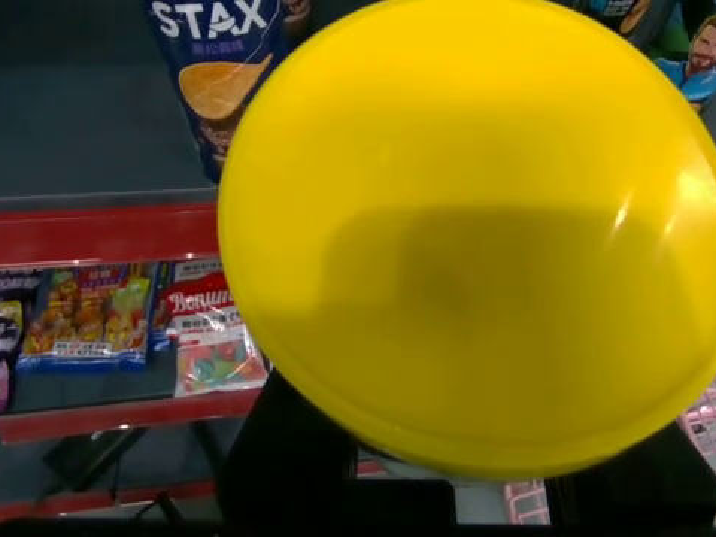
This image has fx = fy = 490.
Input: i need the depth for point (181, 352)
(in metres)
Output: 0.719
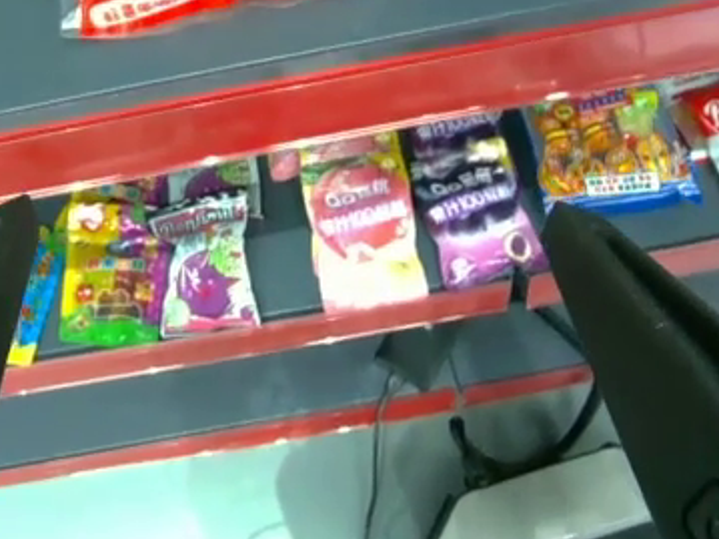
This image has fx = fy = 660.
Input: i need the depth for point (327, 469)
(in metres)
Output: 1.083
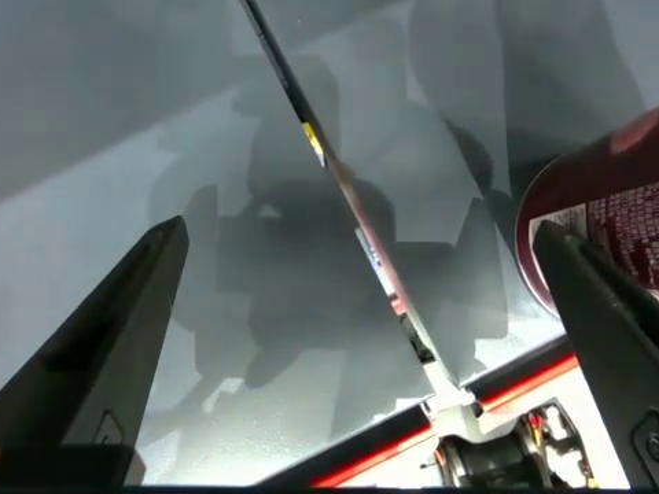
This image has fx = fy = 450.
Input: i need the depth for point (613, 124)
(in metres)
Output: 0.165
